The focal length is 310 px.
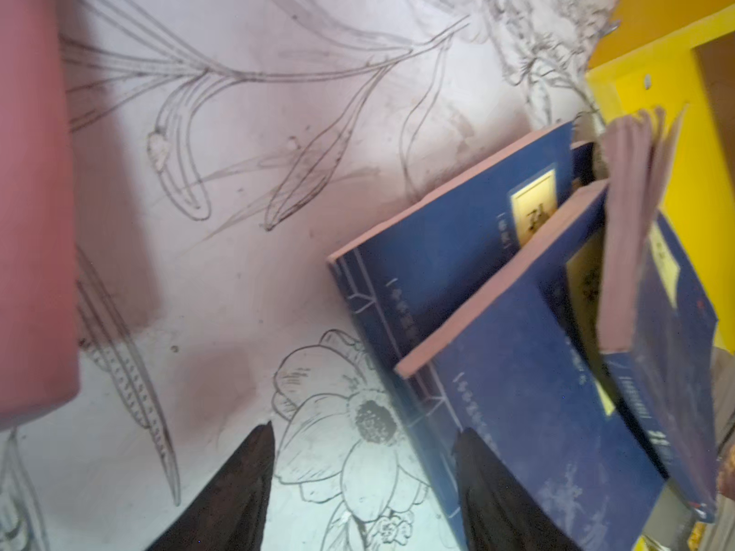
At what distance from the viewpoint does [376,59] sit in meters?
0.123

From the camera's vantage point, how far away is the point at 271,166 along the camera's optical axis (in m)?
0.106

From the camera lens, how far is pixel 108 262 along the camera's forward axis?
0.087 meters

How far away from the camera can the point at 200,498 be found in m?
0.066

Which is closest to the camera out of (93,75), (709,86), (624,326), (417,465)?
(93,75)

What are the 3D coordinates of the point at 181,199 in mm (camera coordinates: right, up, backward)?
(-57, 22, -94)

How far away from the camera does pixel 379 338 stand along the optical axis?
4.38 inches

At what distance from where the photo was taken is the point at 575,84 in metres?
0.191

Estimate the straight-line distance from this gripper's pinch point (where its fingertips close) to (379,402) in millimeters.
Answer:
39

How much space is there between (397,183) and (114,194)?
0.097 metres

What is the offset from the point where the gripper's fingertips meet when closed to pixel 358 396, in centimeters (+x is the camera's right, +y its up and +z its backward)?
(-0.2, 0.3, -3.4)

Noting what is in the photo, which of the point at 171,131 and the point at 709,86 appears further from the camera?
the point at 709,86

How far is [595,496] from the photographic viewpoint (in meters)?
0.161

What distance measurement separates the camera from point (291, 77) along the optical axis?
0.353 feet

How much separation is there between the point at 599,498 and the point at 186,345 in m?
0.207

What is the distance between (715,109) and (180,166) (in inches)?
16.31

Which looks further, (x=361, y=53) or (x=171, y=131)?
(x=361, y=53)

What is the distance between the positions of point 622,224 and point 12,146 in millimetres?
180

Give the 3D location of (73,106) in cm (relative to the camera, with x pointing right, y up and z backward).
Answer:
(-7.9, 4.3, -8.1)

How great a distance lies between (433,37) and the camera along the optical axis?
0.447ft

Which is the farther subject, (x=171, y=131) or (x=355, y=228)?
(x=355, y=228)

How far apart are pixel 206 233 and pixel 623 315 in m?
0.141

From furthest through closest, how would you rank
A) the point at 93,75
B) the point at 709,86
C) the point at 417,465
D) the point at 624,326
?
the point at 709,86 → the point at 417,465 → the point at 624,326 → the point at 93,75

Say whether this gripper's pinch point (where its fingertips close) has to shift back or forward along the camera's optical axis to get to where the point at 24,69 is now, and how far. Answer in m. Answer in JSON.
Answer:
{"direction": "back", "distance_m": 0.033}

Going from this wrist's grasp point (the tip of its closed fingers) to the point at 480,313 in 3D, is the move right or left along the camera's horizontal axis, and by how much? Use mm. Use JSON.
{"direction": "right", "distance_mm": 42}

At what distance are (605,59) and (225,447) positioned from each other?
272 mm

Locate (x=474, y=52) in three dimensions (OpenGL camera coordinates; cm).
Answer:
(5.2, 10.2, -14.9)
